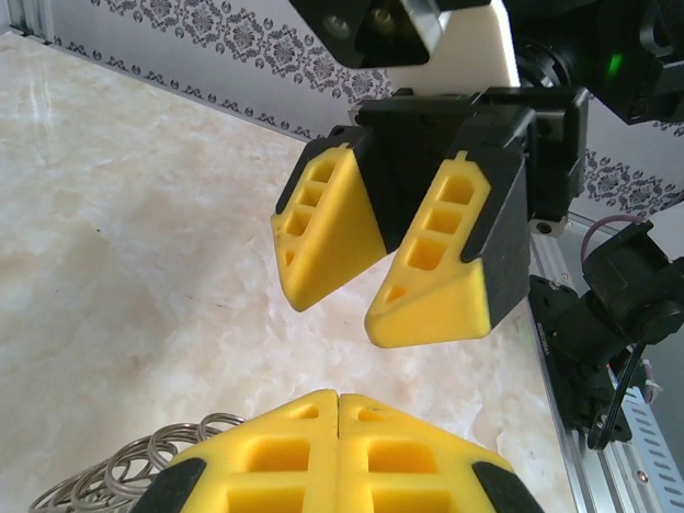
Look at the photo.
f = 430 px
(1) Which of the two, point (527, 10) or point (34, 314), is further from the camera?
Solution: Point (34, 314)
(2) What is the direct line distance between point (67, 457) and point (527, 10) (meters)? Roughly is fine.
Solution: 0.34 metres
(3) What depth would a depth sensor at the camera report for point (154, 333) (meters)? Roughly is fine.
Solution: 0.33 metres
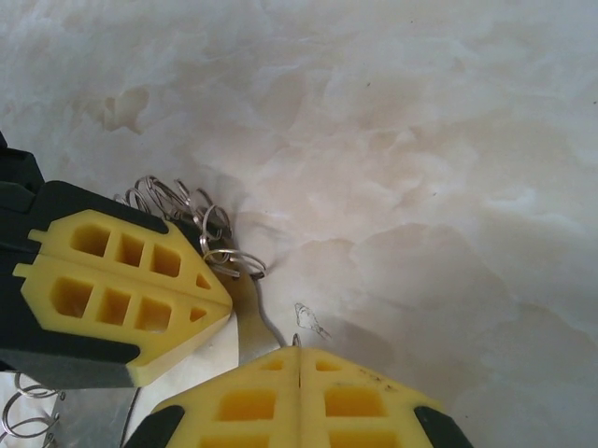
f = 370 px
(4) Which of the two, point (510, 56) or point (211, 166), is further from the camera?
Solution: Point (211, 166)
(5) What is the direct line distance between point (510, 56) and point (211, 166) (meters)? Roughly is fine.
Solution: 0.12 metres
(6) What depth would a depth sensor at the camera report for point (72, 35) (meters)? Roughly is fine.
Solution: 0.25 metres
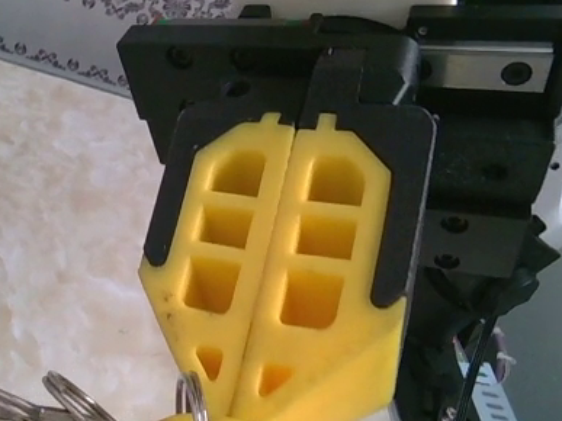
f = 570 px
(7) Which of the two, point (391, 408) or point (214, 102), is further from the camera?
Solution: Point (391, 408)
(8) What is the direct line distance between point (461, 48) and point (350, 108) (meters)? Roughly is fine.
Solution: 0.03 metres
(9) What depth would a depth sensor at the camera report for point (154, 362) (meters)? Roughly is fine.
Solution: 0.37 metres
